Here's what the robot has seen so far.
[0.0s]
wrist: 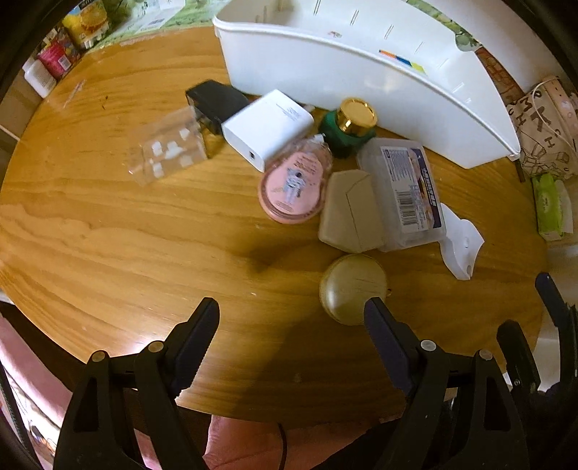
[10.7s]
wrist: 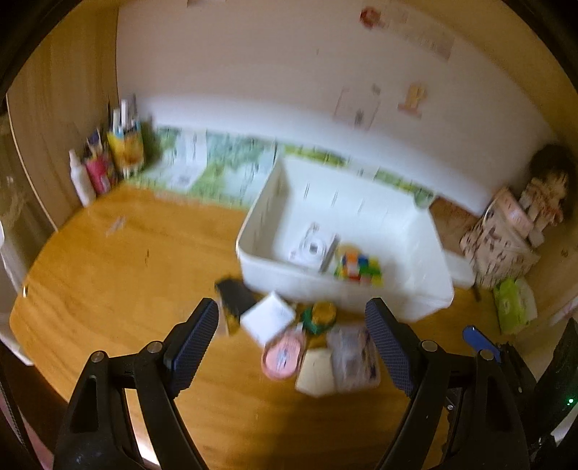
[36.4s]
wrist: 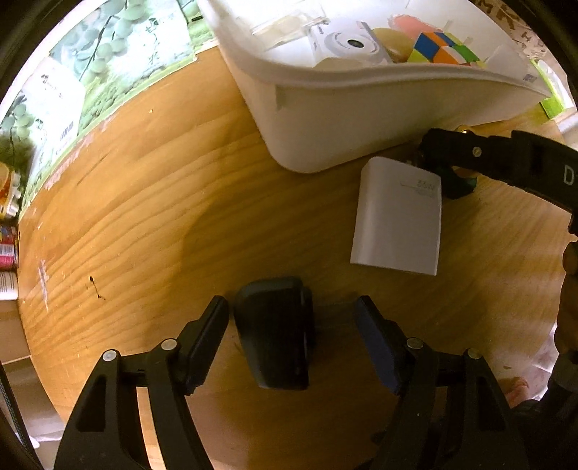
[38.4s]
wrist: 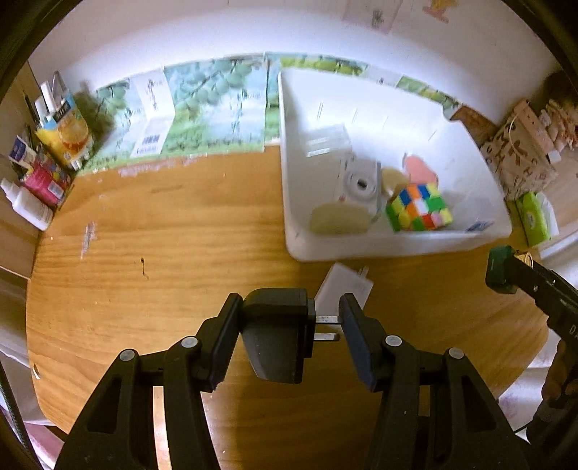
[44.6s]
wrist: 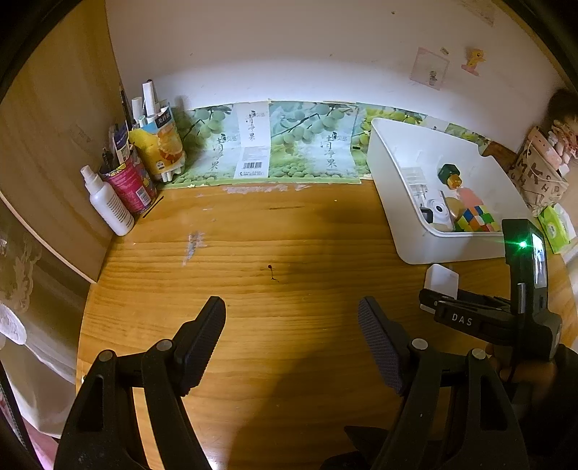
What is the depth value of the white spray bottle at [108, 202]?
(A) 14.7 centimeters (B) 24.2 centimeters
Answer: B
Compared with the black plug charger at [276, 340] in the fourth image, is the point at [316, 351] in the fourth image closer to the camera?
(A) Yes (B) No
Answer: B
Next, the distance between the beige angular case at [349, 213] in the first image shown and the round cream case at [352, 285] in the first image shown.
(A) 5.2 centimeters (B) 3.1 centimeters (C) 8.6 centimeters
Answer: A
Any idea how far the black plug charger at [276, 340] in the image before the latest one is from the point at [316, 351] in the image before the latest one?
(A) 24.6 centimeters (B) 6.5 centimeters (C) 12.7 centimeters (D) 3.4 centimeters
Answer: C
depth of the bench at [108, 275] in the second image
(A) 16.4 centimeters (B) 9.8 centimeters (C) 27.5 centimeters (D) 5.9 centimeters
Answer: C
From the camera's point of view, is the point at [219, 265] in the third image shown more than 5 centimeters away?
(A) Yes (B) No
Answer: A
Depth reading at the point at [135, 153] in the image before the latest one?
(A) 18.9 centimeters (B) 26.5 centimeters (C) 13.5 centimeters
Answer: B
